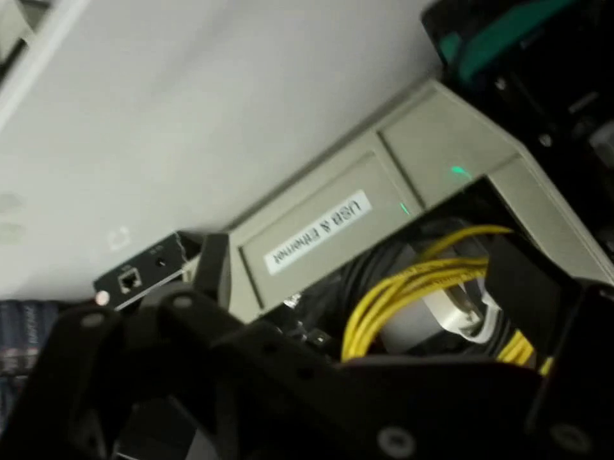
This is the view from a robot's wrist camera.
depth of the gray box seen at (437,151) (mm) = 236
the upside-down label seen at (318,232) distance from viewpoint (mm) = 247
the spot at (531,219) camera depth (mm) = 217
